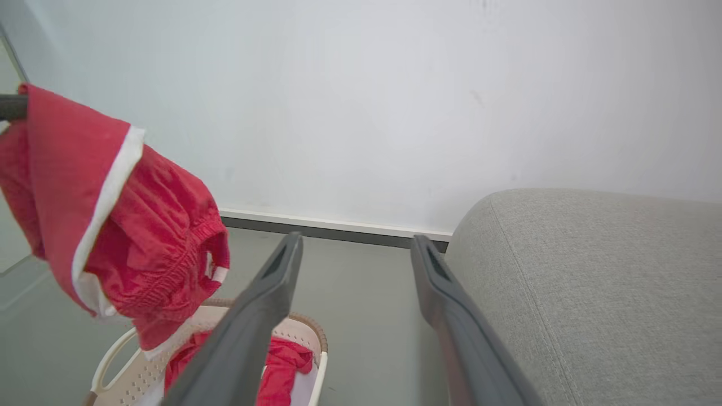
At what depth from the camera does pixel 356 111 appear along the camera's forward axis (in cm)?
63.1

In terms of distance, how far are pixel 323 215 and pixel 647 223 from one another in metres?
0.672

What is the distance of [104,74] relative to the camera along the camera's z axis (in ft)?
2.232

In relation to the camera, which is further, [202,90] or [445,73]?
[202,90]

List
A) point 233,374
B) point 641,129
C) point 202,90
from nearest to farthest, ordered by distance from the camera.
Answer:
point 233,374
point 641,129
point 202,90

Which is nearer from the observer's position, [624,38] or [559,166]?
[624,38]

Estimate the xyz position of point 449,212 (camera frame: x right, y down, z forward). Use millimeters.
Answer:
(237, -32, 731)

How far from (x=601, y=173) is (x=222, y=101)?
0.910 m

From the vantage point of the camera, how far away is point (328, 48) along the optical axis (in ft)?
1.871

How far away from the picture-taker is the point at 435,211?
0.739m

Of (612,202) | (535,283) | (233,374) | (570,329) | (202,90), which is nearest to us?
(233,374)

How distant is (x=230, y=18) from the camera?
1.866ft

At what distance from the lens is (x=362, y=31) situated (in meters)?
0.544

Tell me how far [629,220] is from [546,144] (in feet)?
1.121

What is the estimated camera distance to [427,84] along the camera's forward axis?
574 mm

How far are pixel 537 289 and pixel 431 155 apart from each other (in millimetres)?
449

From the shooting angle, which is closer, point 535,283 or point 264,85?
point 535,283

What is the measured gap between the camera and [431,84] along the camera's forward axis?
0.573 m

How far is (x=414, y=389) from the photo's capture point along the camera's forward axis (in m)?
0.499

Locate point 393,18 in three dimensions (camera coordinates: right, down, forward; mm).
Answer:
(64, -398, 523)

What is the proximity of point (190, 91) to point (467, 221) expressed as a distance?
712 millimetres

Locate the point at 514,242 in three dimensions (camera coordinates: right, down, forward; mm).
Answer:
(188, 22, 334)

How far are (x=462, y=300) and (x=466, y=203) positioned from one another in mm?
679
